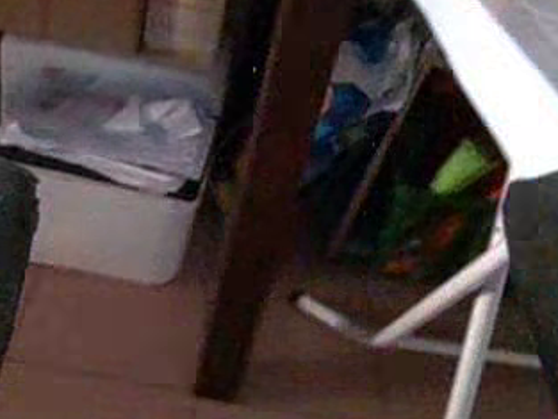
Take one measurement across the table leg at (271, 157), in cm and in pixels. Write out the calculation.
True span ≈ 6.5 cm
Edges: (247, 152), (304, 166)
Apparent span = √((304 − 247)² + (166 − 152)²) = 59 px
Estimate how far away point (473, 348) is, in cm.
80.6
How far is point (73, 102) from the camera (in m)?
1.12
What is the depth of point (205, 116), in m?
1.16
